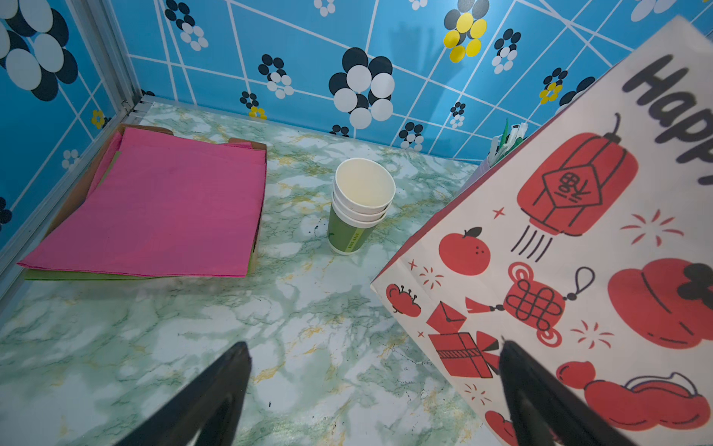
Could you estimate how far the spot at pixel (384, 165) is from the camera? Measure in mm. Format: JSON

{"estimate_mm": 614}

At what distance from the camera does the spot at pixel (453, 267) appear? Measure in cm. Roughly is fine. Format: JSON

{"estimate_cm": 23}

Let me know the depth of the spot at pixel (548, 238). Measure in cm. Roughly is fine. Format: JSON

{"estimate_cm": 17}

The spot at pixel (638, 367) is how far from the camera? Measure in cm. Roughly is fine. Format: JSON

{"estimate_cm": 17}

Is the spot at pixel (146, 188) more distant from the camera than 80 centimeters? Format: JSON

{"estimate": false}

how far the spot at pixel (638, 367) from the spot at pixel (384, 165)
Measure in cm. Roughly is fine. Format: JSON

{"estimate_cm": 52}

